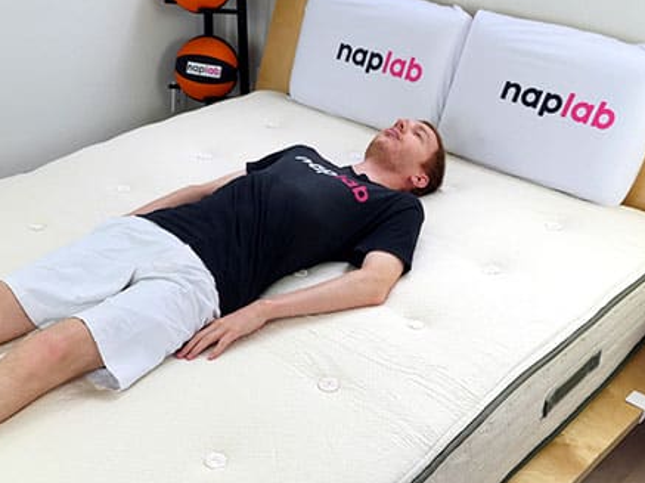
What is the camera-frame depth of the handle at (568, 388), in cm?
207.2
